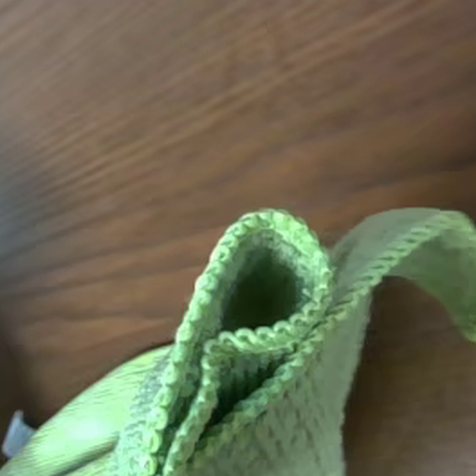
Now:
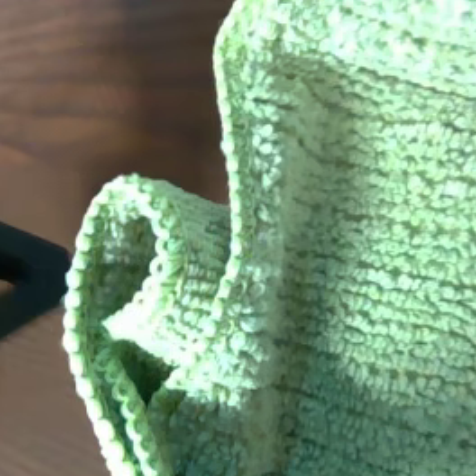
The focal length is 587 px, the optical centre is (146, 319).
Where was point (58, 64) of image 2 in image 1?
out of view
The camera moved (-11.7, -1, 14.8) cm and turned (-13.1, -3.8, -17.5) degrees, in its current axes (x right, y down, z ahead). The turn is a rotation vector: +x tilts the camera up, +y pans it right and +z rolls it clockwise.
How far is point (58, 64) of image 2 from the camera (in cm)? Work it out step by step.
Match in image 1: out of view, so can't triangulate
Estimated depth ≈ 26.8 cm
